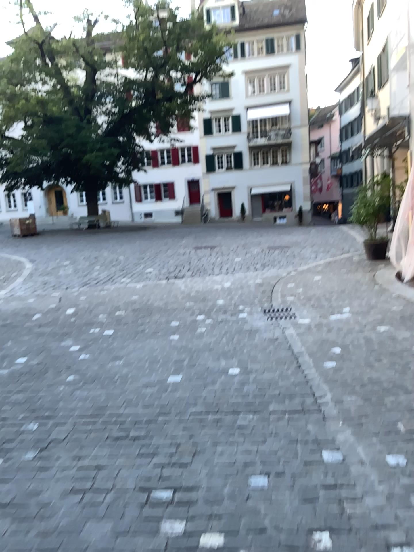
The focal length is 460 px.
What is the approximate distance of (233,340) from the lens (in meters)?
4.53

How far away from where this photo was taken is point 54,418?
299 cm

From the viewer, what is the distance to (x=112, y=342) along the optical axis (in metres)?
4.61

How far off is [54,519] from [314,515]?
1123 millimetres

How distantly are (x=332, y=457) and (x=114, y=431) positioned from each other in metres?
1.27

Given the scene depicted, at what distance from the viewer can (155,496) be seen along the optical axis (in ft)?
6.98

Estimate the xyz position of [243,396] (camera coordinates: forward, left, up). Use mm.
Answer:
(3197, -262, -883)

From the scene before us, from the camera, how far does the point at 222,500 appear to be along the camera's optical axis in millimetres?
2074

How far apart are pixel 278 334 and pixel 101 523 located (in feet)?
9.74

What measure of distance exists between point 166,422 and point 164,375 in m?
0.84

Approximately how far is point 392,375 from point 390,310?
65.1 inches

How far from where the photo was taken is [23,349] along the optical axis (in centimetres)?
447

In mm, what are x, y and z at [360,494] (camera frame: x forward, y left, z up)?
(2070, -694, -1009)

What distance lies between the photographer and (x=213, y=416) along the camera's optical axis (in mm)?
2920

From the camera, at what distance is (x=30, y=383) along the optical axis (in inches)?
142

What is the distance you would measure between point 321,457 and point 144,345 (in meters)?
2.46

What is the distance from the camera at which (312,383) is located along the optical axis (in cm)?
334

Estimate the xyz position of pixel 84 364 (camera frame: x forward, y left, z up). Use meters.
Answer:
(4.00, 1.06, -0.82)
